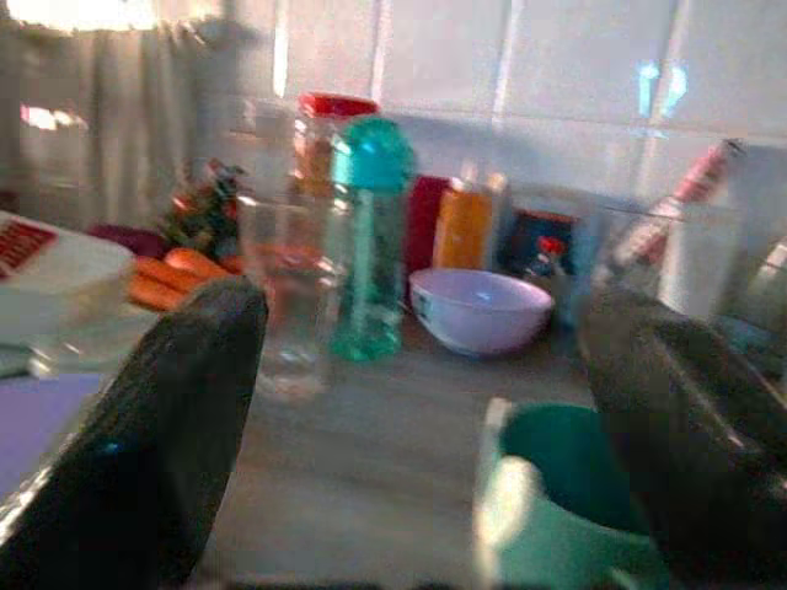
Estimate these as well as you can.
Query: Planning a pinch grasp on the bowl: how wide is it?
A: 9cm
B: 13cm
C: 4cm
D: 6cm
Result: B
